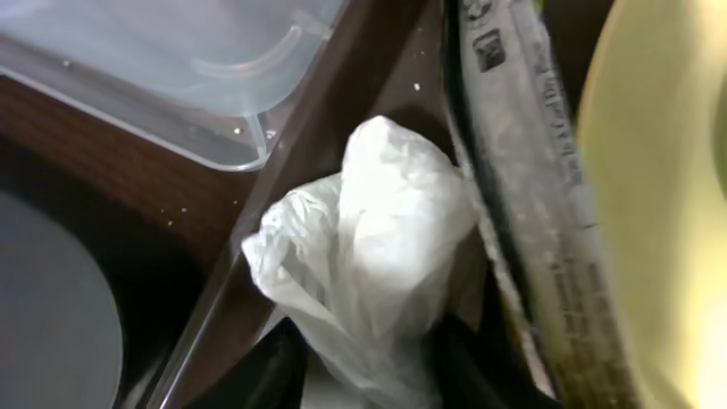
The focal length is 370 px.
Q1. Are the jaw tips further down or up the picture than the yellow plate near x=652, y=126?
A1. Down

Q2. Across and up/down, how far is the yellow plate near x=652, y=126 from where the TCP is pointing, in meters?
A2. 0.071 m to the right, 0.050 m up

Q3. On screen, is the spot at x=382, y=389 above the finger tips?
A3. No

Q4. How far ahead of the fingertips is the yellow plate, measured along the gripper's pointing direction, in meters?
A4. Roughly 0.019 m

